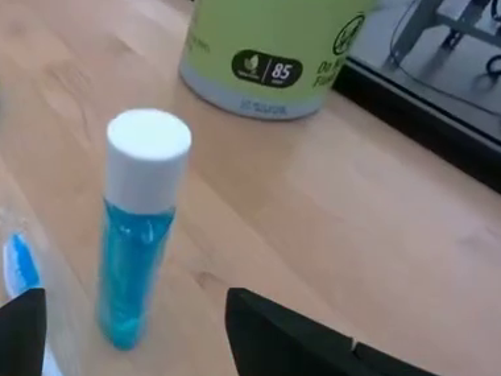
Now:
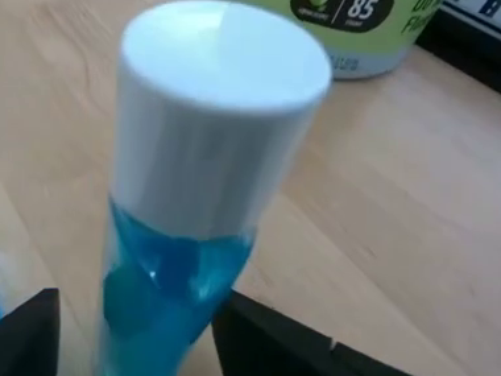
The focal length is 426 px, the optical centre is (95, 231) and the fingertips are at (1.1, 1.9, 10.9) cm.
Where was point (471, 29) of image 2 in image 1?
[368, 80]
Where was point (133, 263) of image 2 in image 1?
[117, 230]
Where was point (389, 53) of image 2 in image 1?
[306, 101]
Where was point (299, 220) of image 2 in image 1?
[237, 220]
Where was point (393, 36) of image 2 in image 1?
[306, 90]
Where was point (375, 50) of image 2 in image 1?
[295, 100]
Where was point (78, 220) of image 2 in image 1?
[80, 222]
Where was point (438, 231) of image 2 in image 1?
[334, 227]
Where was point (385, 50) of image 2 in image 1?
[302, 100]
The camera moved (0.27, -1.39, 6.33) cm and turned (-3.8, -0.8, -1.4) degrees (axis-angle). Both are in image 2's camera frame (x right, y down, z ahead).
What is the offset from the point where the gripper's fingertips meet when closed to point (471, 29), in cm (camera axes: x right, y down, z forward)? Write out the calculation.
Match in image 1: (368, 80)
Lens distortion: small
Corrected for the turn = (368, 80) rotated by (3.8, 0.8, 1.4) degrees = (388, 53)
Disparity in x = 388 - 471 = -83 px
Pixels from centre = 388 - 95 = 293 px
Depth = (focal length * move right - pixels from centre * move ahead) / disparity = (426 * 0.27 - 293 * 6.33) / (-83) = (115.02 - 1854.69) / (-83) = -1739.67 / (-83) = 21.0 cm
Right of the camera ≈ 18.7 cm
Down from the camera ≈ -10.1 cm
Offset = (right, down, depth) - fingertips = (18.7, -10.1, 21.0) - (1.1, 1.9, 10.9) = (17.6, -12.0, 10.1) cm
Would closing now pinch that exact spot? no
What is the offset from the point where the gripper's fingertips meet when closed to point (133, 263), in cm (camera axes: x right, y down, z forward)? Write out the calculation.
Match in image 1: (117, 230)
Lens distortion: small
Corrected for the turn = (117, 230) rotated by (3.8, 0.8, 1.4) degrees = (123, 202)
Disparity in y = 202 - 263 = -61 px
Pixels from centre = 202 - 231 = -29 px
Depth = (focal length * move down - pixels from centre * move ahead) / disparity = (426 * (-1.39) - (-29) * 6.33) / (-61) = (-592.14 - (-183.57)) / (-61) = -408.57 / (-61) = 6.7 cm
Right of the camera = (x - centre x) * depth / focal length = (133 - 95) * 6.7 / 426 = 0.6 cm
Down from the camera = (y - centre y) * depth / focal length = (263 - 231) * 6.7 / 426 = 0.5 cm
Offset = (right, down, depth) - fingertips = (0.6, 0.5, 6.7) - (1.1, 1.9, 10.9) = (-0.5, -1.4, -4.2) cm
Would closing now pinch that exact spot? no
